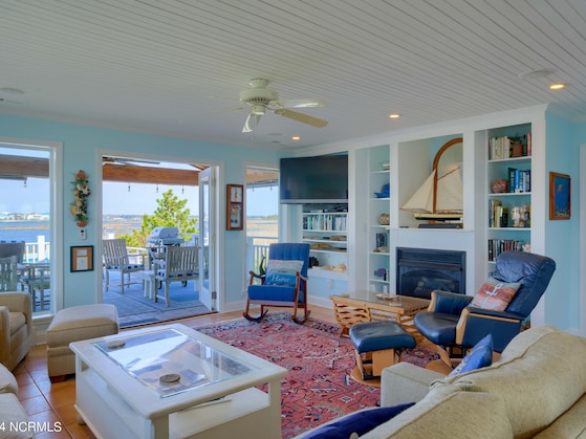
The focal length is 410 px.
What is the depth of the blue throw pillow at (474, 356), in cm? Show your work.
Opposite edges: (450, 375), (491, 335)
Actual size ≈ 21.4 cm
Size in pixels = √((491 − 450)² + (375 − 335)²) = 57 px
Distance = focal length × actual size ÷ size in pixels = 410 × 21.4 ÷ 57 = 153.9 cm
